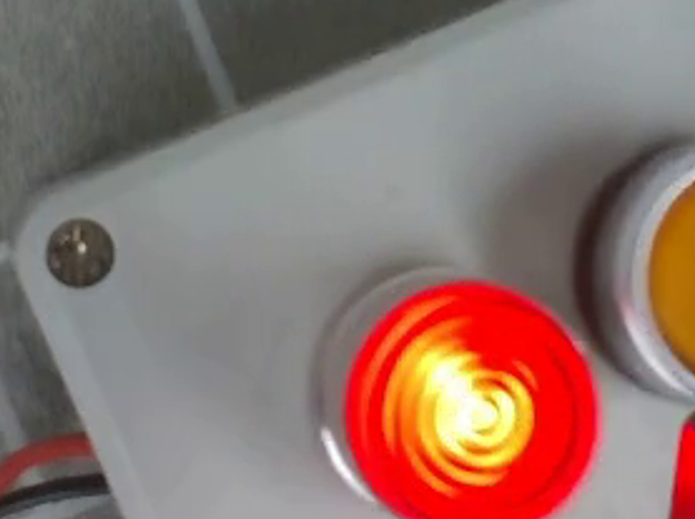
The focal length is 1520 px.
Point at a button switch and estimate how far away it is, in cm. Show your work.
Position in the image: (470, 402)
Edges: (363, 335), (577, 490)
Span in pixels = sqrt((577 - 363)^2 + (490 - 335)^2) = 264 px
Physical span: about 2.6 cm
Distance = focal length * physical span / span in pixels = 1520 * 2.6 / 264 = 15.0 cm
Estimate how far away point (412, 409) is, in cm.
14.6
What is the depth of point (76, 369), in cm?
16.0
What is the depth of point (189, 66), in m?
0.228
